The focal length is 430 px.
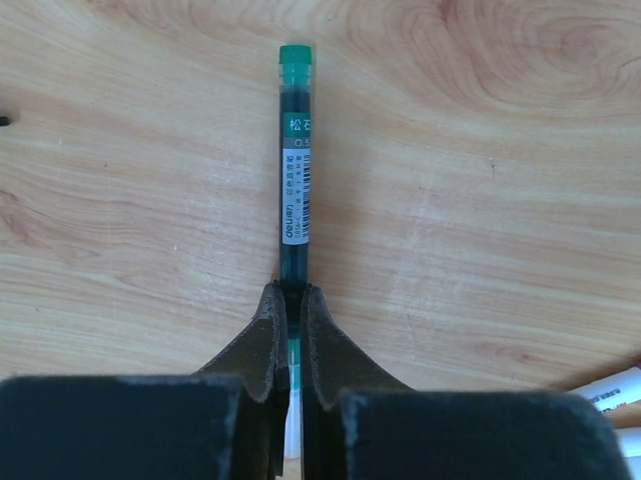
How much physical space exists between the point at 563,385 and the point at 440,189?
3.48 inches

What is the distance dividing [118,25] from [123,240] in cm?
6.8

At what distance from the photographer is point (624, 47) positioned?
129 millimetres

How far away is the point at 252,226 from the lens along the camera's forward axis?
0.145m

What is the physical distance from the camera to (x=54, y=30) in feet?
0.421

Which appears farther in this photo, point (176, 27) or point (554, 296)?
point (554, 296)

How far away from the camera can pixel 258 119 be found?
0.135 meters

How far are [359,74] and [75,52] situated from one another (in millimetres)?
88

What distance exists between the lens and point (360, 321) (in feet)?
0.508

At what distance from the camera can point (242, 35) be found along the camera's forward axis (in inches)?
5.05

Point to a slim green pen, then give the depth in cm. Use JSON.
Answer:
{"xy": [295, 170], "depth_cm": 13.1}

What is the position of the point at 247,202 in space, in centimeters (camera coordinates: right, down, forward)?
(-2.4, -1.2, 14.3)

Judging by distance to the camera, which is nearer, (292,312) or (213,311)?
(292,312)

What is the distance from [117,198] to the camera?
0.469 ft

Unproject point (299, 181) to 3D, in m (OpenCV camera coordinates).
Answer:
(-0.006, -0.018, 0.132)

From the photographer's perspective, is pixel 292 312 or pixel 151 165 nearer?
pixel 292 312

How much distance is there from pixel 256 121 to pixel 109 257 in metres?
0.071

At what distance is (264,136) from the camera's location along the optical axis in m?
0.137
